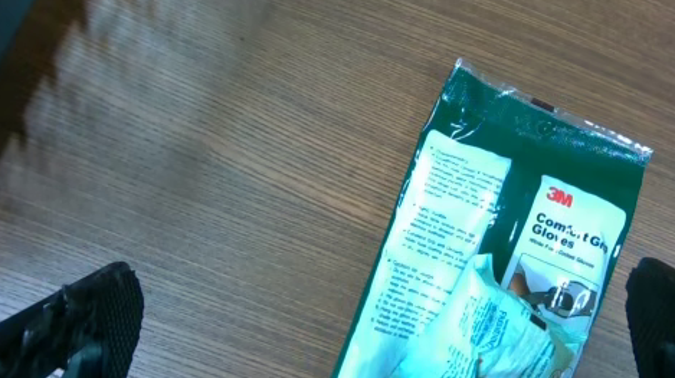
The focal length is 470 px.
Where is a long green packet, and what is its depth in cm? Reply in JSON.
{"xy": [523, 180], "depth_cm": 27.1}
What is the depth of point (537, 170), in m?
0.273
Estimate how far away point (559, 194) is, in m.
0.271
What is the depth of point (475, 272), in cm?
25.0
